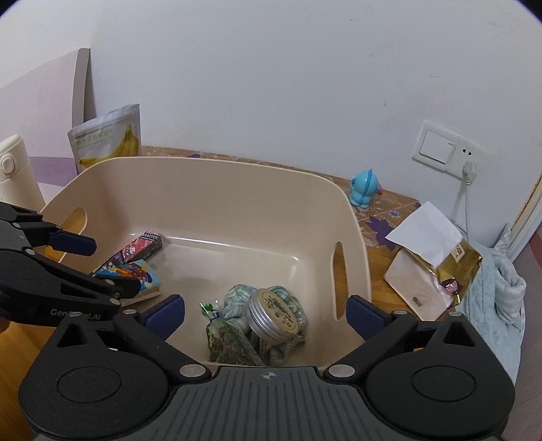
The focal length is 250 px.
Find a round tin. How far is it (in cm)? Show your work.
Location: (272, 319)
Edge pixels: (251, 295), (288, 341)
Span in pixels = √((288 - 251)² + (341 - 295)²) = 59 px
True span ≈ 5.1 cm
Distance from the camera = focal length × true span / span in pixels = 250 × 5.1 / 59 = 21.6 cm
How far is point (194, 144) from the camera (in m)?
0.529
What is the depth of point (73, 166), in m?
0.500
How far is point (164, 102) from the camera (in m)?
0.468
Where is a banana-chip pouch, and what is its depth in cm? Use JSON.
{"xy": [108, 139], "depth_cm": 31.6}
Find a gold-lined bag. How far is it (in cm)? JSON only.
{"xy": [464, 267], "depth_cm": 25.8}
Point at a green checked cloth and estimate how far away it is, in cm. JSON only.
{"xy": [237, 299], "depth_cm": 24.7}
